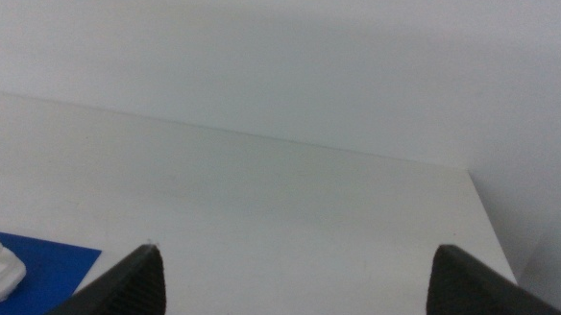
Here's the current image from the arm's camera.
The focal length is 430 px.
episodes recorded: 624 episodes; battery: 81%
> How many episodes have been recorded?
624 episodes have been recorded.
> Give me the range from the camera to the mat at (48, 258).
37.2 cm
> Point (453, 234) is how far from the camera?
48.6 cm
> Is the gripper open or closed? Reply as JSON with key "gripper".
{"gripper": "open"}
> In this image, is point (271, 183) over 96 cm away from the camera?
no
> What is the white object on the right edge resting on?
It's at the left edge, on something blue.
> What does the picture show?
A mostly bare pale surface with a wall behind it, two dark gripper fingers at the bottom, and a white object on something blue at the left edge.
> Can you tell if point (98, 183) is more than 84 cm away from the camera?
no
